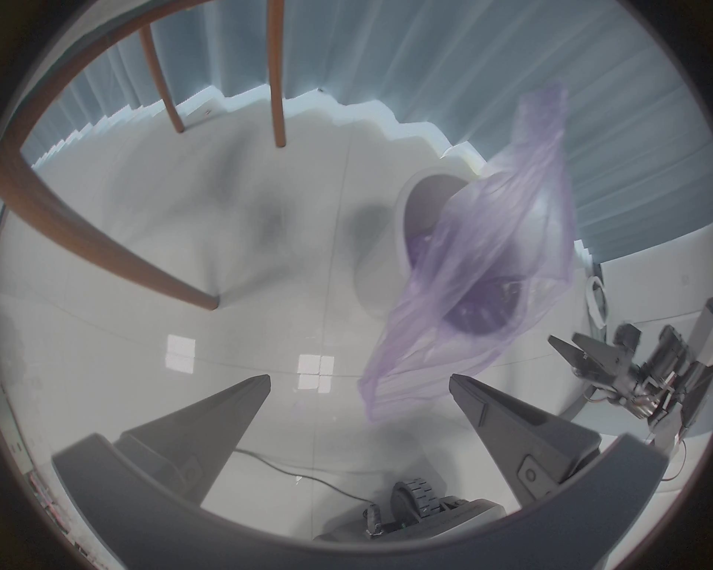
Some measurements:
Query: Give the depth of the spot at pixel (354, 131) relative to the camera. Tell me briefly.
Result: The estimated depth of the spot at pixel (354, 131) from the camera is 479 mm.
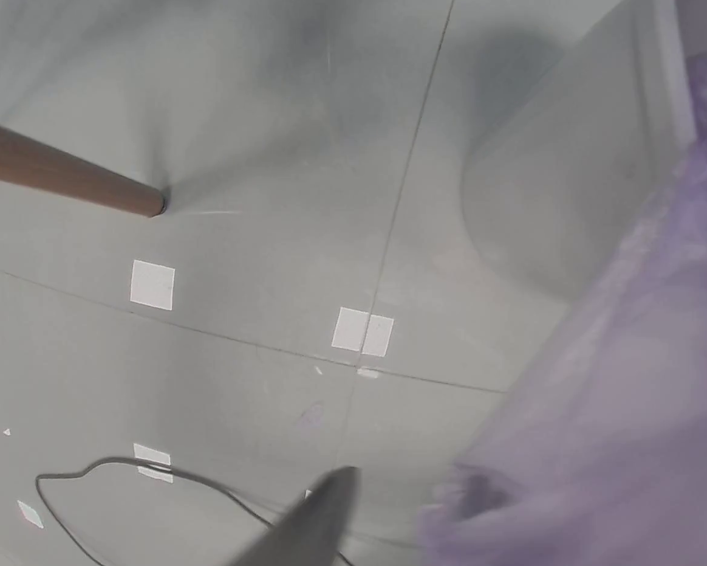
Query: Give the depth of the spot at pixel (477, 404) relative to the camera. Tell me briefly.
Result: The estimated depth of the spot at pixel (477, 404) from the camera is 316 mm.
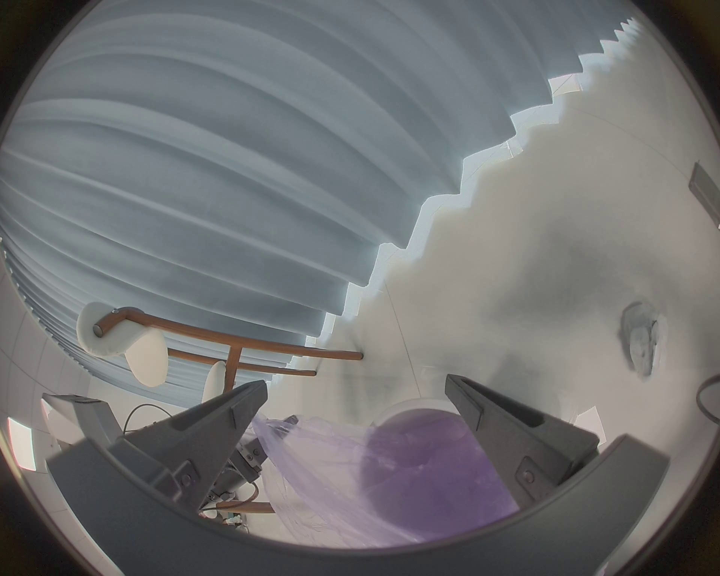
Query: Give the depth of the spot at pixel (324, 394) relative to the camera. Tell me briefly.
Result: The estimated depth of the spot at pixel (324, 394) from the camera is 731 mm.
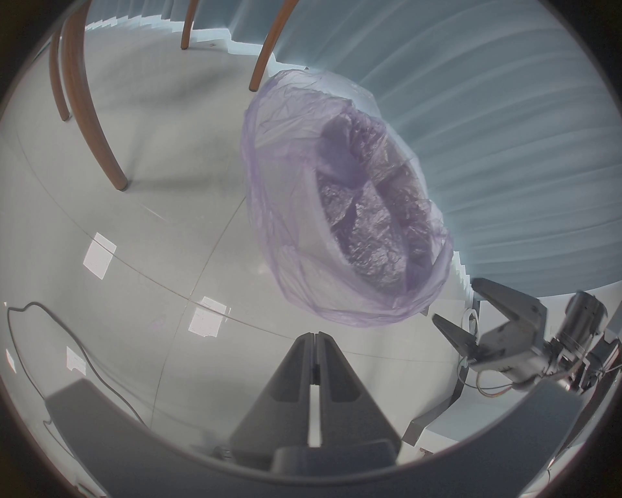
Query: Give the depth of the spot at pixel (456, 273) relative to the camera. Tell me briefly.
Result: The estimated depth of the spot at pixel (456, 273) from the camera is 994 mm.
